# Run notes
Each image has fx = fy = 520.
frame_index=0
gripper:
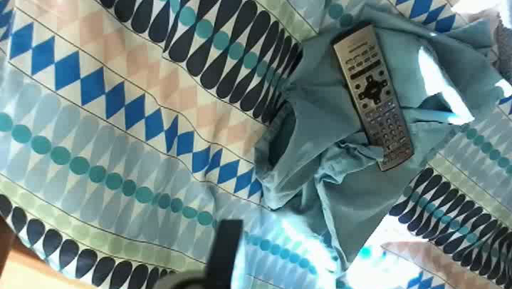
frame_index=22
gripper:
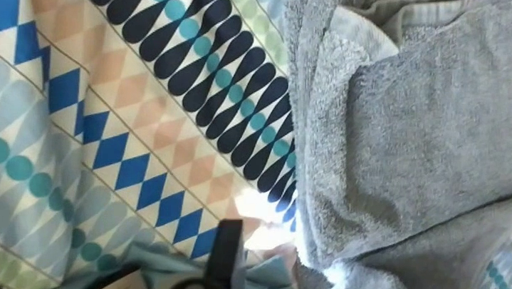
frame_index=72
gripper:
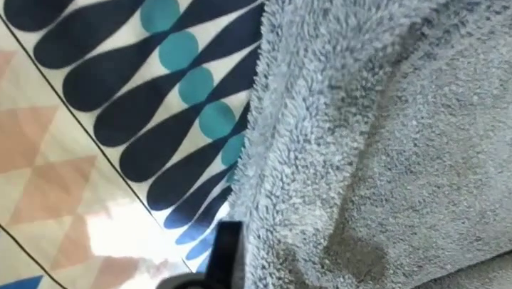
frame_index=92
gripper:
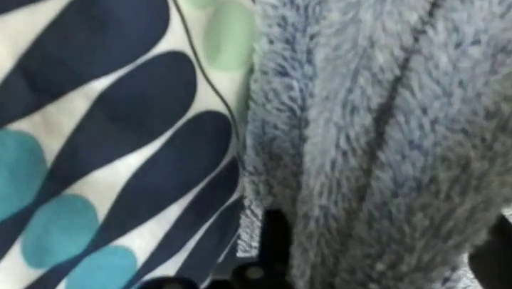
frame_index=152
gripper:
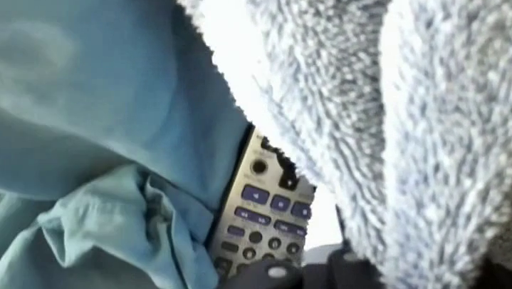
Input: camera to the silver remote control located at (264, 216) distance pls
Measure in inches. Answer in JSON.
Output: {"result_in": 10}
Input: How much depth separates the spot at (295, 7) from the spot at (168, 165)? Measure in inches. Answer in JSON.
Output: {"result_in": 4}
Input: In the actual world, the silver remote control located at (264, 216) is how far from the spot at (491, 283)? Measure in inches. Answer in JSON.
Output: {"result_in": 6}
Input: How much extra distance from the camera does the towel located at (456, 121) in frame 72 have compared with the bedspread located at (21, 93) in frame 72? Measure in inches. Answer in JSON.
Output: {"result_in": 4}
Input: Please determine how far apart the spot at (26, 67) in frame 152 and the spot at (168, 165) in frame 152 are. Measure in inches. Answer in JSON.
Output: {"result_in": 3}
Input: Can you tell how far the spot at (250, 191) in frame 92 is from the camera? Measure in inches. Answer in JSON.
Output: {"result_in": 6}
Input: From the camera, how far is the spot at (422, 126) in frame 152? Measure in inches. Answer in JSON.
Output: {"result_in": 4}
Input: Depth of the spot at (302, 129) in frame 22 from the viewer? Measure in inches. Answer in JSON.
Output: {"result_in": 20}
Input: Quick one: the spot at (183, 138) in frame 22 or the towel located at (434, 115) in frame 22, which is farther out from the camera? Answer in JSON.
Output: {"result": "towel located at (434, 115) in frame 22"}
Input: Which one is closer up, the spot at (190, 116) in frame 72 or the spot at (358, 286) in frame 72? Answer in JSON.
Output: {"result": "spot at (190, 116) in frame 72"}
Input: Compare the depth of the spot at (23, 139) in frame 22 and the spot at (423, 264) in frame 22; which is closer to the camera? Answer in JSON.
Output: {"result": "spot at (23, 139) in frame 22"}
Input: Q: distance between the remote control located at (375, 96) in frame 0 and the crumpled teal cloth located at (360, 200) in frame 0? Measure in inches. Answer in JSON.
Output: {"result_in": 5}
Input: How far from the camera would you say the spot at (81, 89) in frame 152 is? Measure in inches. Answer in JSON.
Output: {"result_in": 8}
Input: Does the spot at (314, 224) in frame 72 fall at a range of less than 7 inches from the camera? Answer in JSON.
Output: {"result": false}
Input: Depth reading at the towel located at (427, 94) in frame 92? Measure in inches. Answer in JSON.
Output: {"result_in": 4}
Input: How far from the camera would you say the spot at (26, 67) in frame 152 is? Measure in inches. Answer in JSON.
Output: {"result_in": 8}
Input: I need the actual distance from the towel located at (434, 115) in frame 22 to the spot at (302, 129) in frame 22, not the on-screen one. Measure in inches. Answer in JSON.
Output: {"result_in": 7}
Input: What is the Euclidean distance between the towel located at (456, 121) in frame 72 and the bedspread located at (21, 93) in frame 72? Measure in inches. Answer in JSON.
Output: {"result_in": 9}
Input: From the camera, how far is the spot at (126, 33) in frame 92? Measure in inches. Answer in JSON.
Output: {"result_in": 4}
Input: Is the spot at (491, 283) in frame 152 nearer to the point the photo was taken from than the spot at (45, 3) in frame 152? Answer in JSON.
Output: {"result": true}
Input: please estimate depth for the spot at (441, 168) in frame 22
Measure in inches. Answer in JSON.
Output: {"result_in": 23}
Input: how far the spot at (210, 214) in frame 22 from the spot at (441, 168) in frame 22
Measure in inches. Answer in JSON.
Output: {"result_in": 11}
